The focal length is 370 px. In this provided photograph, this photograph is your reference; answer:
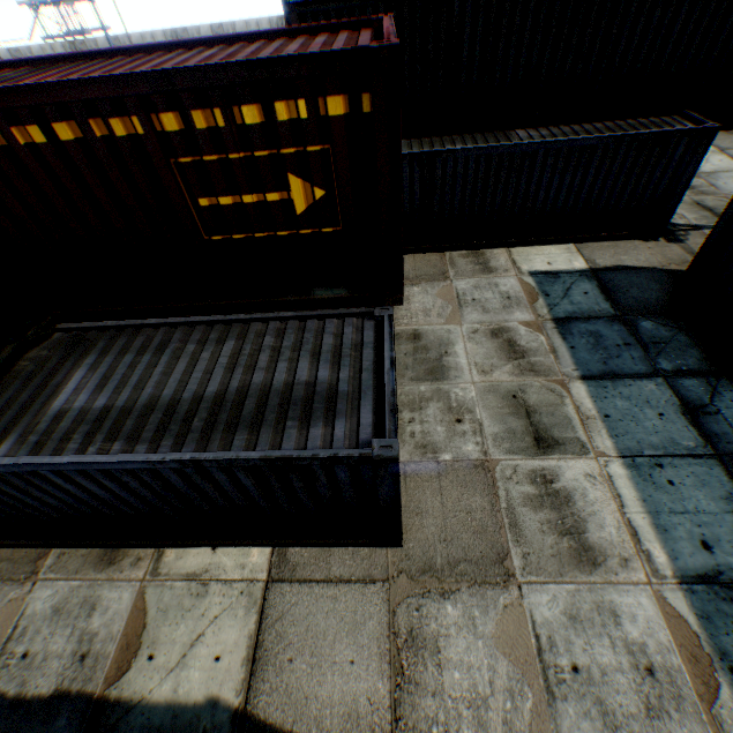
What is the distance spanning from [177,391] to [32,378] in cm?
238

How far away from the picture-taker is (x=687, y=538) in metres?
5.83

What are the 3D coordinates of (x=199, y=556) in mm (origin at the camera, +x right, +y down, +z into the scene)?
(-2853, 3248, 6290)

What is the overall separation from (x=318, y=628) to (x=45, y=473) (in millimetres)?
4202

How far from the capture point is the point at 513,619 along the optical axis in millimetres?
5325

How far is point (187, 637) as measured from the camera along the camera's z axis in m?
5.52

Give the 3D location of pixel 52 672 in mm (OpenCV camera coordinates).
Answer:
(-4580, 4464, 5384)

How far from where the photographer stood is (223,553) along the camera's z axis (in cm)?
629

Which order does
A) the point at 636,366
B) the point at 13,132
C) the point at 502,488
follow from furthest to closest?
the point at 636,366 → the point at 502,488 → the point at 13,132

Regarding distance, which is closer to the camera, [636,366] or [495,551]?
[495,551]

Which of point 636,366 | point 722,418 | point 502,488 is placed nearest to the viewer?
point 502,488

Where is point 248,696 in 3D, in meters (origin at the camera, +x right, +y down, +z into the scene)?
(-1.60, 4.49, 5.01)

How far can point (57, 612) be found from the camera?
233 inches

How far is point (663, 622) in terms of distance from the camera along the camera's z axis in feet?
16.9

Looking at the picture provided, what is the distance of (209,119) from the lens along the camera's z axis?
3.92 metres

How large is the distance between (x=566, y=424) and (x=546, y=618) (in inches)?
138

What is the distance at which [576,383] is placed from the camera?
316 inches

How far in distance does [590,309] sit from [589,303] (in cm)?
29

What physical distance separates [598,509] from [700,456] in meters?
2.32

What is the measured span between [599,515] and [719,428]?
3.22 metres

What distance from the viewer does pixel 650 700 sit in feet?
15.2

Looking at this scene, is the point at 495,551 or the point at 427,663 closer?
the point at 427,663

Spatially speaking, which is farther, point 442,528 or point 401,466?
point 401,466
